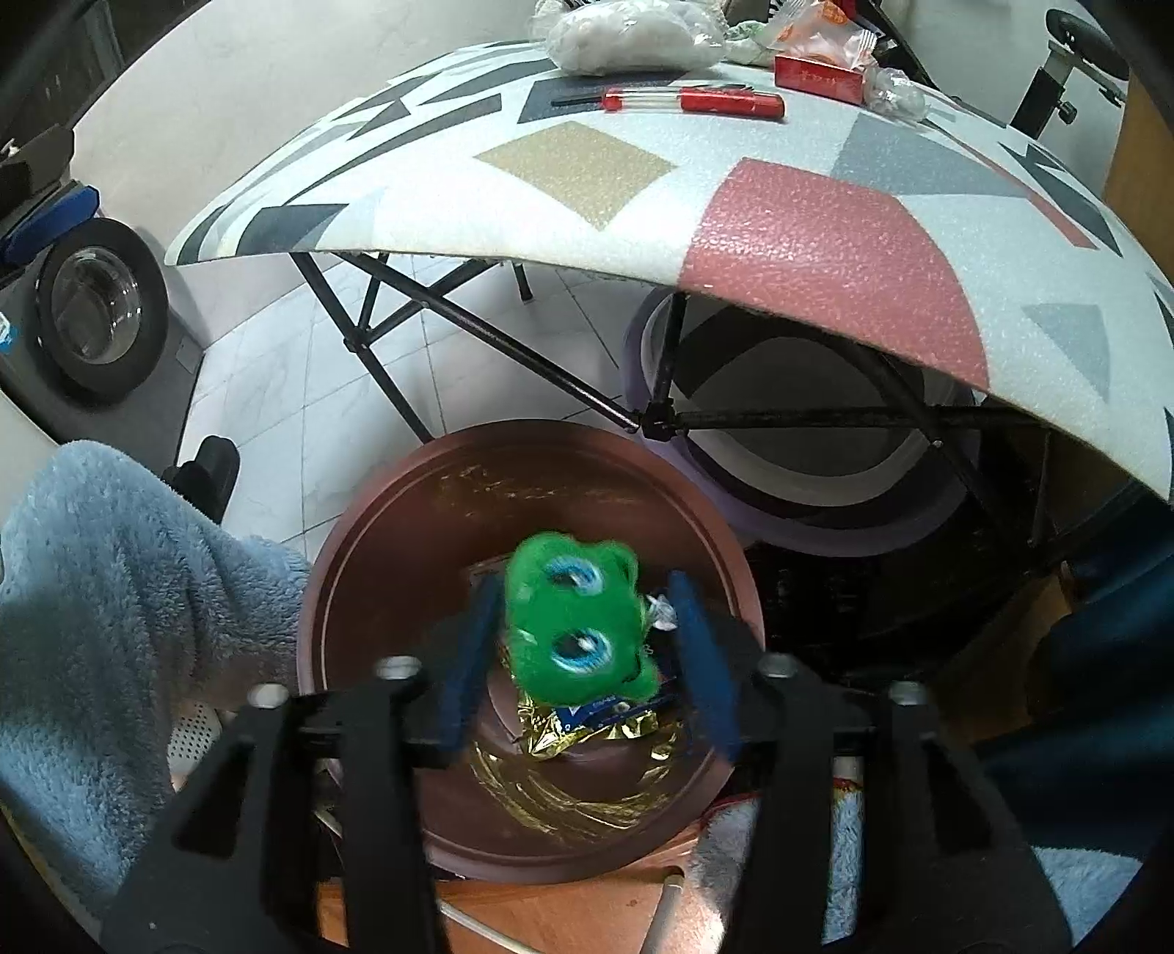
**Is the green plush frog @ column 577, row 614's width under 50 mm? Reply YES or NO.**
YES

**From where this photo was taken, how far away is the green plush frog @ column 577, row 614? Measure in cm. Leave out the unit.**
10.1

